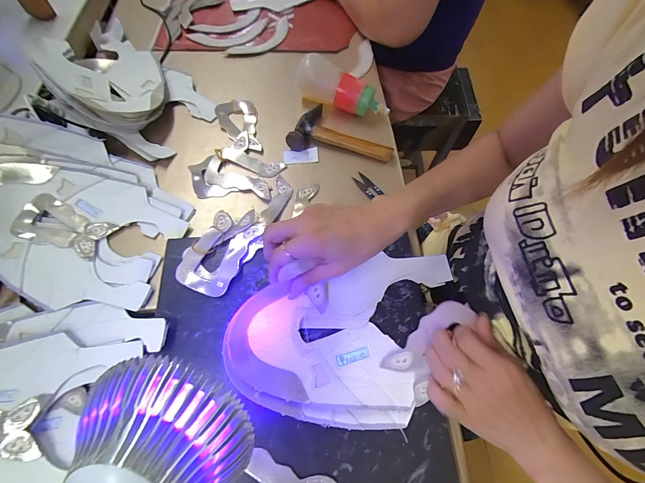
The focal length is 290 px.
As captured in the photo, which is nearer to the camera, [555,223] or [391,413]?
[555,223]

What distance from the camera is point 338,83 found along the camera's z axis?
0.453 metres

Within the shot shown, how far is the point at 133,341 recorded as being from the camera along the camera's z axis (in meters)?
0.327

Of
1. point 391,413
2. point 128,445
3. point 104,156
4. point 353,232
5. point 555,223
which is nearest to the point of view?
point 128,445

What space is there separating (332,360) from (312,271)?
9.8 cm

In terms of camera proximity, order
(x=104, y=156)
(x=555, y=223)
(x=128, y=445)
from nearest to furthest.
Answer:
(x=128, y=445) → (x=555, y=223) → (x=104, y=156)

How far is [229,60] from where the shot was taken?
0.543 metres

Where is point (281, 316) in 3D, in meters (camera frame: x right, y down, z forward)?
(-0.044, 0.080, 0.312)

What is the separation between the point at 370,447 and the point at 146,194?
41.2cm

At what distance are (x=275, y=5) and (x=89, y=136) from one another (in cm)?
46.9

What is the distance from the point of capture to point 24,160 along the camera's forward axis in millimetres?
375

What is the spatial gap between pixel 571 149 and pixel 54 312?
0.518 metres

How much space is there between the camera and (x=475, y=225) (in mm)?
368

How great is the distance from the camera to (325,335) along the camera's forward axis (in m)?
0.323

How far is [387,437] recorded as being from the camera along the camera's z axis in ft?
0.944

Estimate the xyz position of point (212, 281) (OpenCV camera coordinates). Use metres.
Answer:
(-0.129, 0.047, 0.340)

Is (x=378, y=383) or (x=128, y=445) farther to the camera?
(x=378, y=383)

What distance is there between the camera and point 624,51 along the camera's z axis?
180 mm

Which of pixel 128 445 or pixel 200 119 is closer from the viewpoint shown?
pixel 128 445

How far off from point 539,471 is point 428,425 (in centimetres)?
9.0

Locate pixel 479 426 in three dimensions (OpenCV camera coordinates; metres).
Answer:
(0.134, 0.158, 0.248)

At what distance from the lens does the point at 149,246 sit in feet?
1.262

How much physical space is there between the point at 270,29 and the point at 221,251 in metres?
0.498
